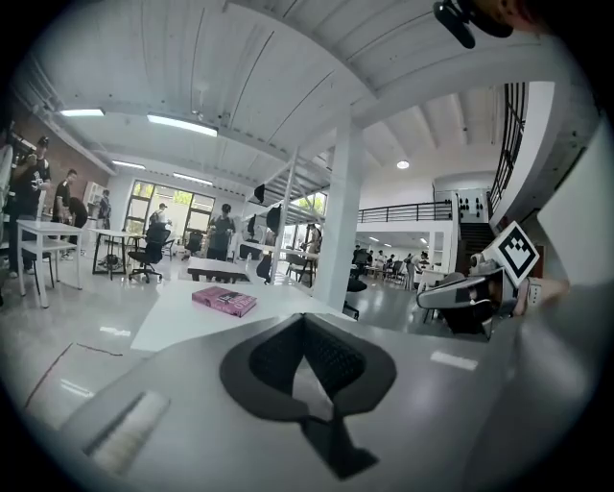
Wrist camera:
Comparing the surface at (259, 141) and the surface at (298, 160), the smaller distance from the camera belongs to the surface at (298, 160).
The distance from the surface at (204, 279) to the surface at (176, 249) is 9.2 ft.
The z-distance from the camera to the surface at (204, 279) is 8.7 ft.
